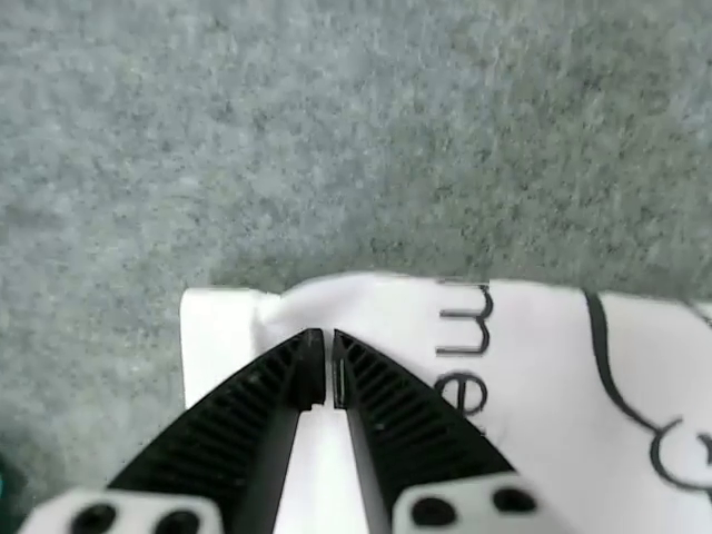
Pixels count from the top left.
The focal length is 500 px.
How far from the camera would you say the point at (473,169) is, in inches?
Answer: 4.9
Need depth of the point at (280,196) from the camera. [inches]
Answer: 4.9
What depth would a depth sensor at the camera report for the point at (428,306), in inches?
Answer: 4.8
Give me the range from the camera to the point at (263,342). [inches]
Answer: 4.9
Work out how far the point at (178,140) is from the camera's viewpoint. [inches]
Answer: 4.9
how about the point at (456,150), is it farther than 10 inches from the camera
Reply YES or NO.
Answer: NO
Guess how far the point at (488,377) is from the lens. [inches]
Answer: 4.9
